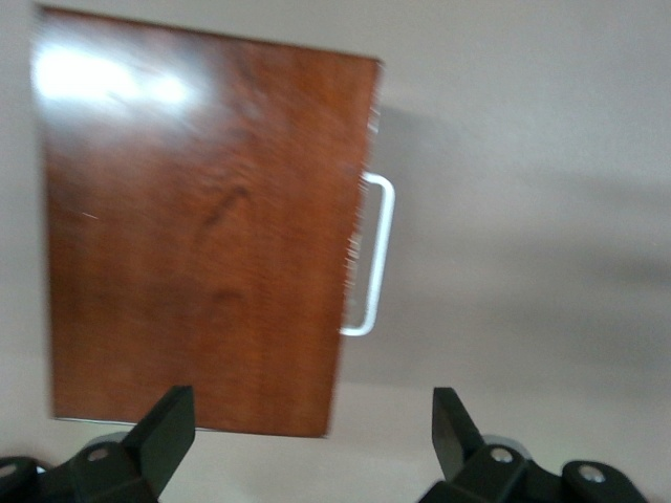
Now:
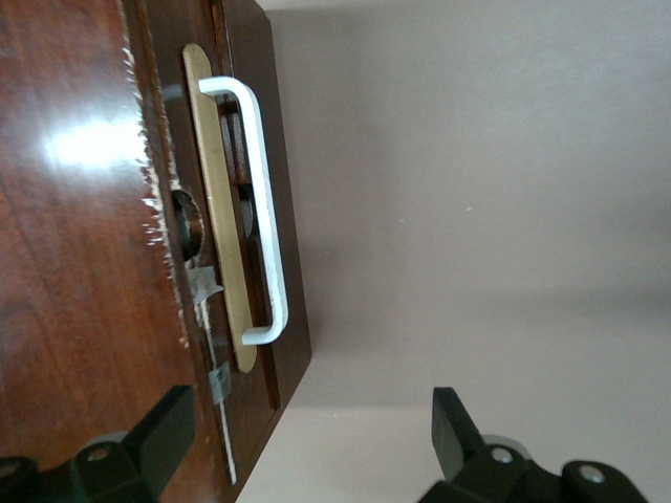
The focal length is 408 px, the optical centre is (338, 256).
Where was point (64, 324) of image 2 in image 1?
[263, 311]
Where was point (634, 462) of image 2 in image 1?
[508, 428]
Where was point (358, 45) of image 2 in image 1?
[412, 137]
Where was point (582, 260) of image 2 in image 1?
[510, 304]
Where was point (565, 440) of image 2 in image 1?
[474, 413]
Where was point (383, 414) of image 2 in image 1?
[363, 388]
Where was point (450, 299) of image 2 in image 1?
[428, 315]
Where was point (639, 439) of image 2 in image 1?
[513, 414]
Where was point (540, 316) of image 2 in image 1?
[478, 334]
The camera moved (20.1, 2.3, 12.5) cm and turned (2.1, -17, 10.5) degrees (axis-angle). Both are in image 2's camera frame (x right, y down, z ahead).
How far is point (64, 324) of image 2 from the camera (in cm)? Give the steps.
Match in image 1: (263, 311)
Lens distortion: small
Corrected for the turn = (263, 311) rotated by (-2.1, 17, -10.5) degrees = (397, 328)
Disparity in x = 397 − 64 = 333 px
Pixels from centre = 397 − 338 = 59 px
Depth = (focal length × move right − pixels from centre × move ahead) / disparity = (408 × 20.1 − 59 × 12.5) / 333 = (8200.8 − 737.5) / 333 = 7463.3 / 333 = 22.4 cm
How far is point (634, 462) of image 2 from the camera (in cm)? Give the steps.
Match in image 1: (508, 428)
Lens distortion: small
Corrected for the turn = (508, 428) rotated by (-2.1, 17, -10.5) degrees = (721, 430)
Disparity in x = 721 − 634 = 87 px
Pixels from centre = 721 − 338 = 383 px
Depth = (focal length × move right − pixels from centre × move ahead) / disparity = (408 × 20.1 − 383 × 12.5) / 87 = (8200.8 − 4787.5) / 87 = 3413.3 / 87 = 39.2 cm
